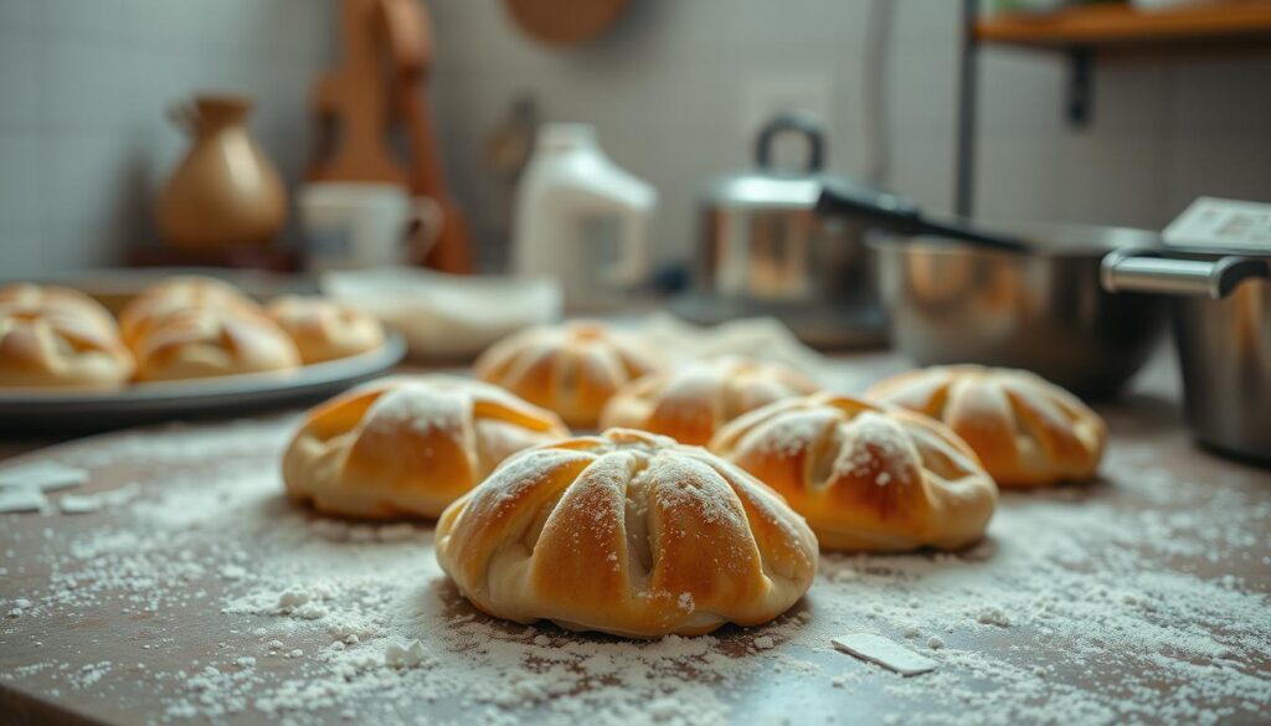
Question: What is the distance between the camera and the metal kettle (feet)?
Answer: 4.5 feet

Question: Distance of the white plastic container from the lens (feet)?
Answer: 5.1 feet

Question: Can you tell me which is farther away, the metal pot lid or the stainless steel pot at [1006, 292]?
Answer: the metal pot lid

